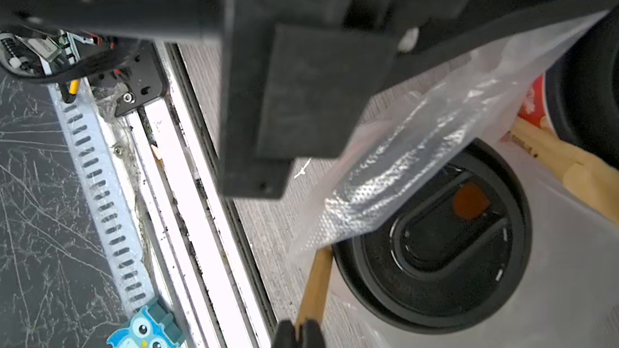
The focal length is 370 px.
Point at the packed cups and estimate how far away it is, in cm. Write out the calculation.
Pixel: (434, 245)
Endpoints: (372, 311), (525, 196)
Span in the image = sqrt((525 - 372)^2 + (311 - 196)^2) = 191 px
True span: about 7.8 cm
Depth = focal length * true span / span in the image = 370 * 7.8 / 191 = 15.1 cm
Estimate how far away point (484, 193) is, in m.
0.154
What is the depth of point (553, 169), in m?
0.149
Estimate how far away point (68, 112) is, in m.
0.371
